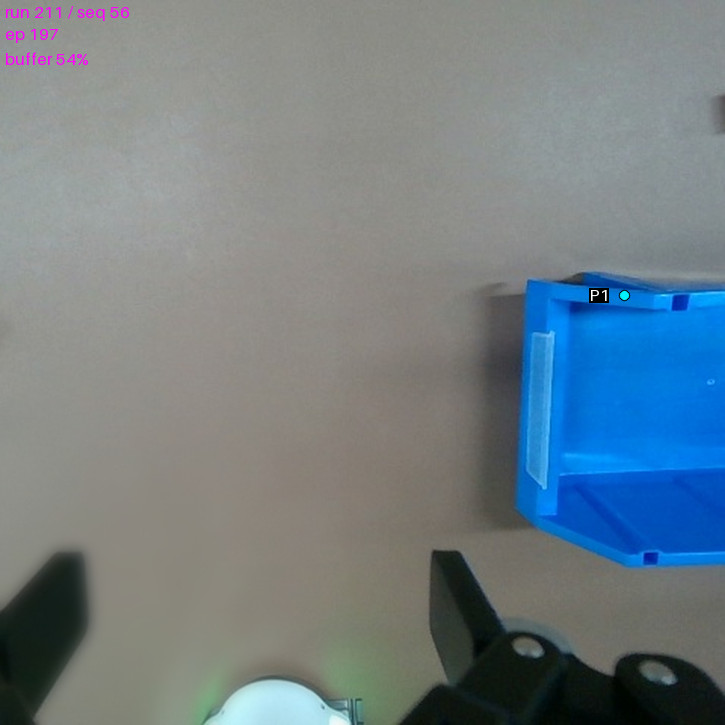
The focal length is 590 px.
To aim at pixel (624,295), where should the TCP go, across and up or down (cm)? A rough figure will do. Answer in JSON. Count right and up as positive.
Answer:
{"right_cm": 27, "up_cm": 9}
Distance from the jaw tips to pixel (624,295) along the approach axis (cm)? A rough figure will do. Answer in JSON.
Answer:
{"value_cm": 31}
